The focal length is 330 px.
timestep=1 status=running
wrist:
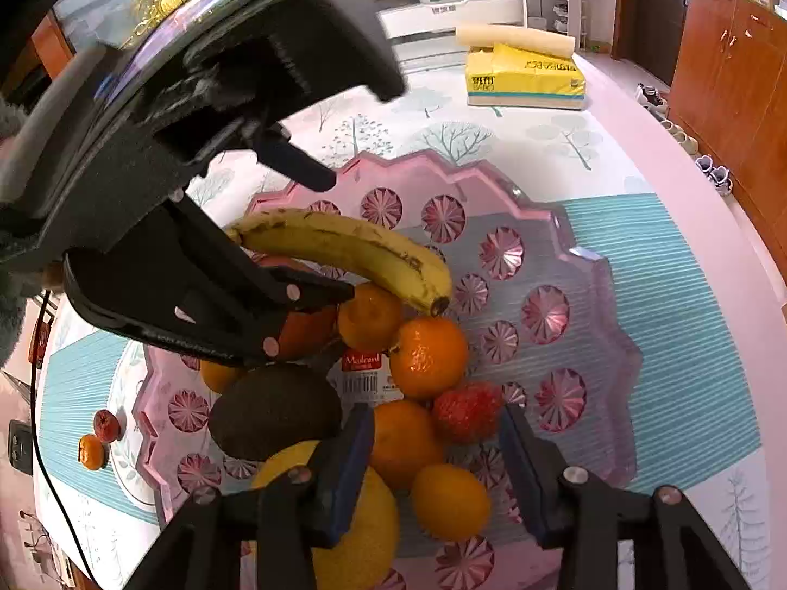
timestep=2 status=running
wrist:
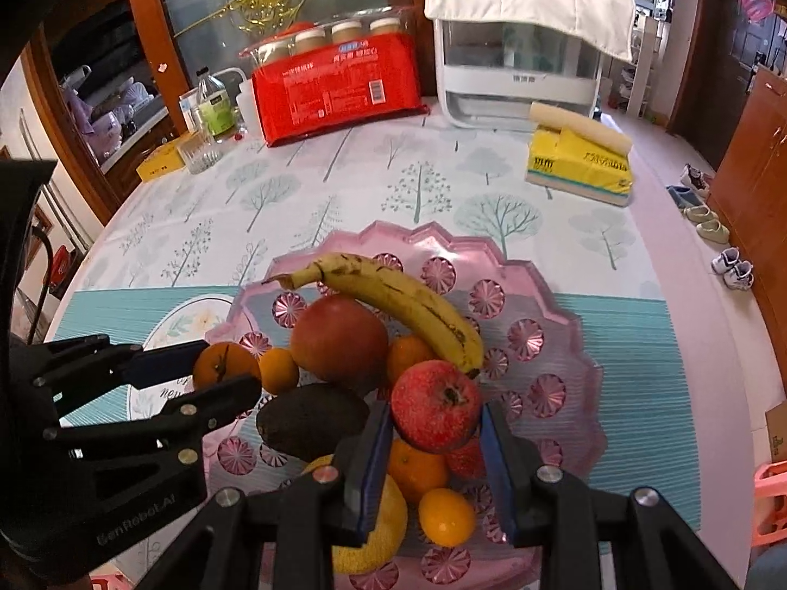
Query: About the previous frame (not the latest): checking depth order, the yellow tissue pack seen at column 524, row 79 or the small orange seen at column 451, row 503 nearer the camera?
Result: The small orange, it seems.
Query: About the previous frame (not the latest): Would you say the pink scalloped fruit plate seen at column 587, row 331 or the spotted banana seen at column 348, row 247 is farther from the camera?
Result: Looks like the spotted banana.
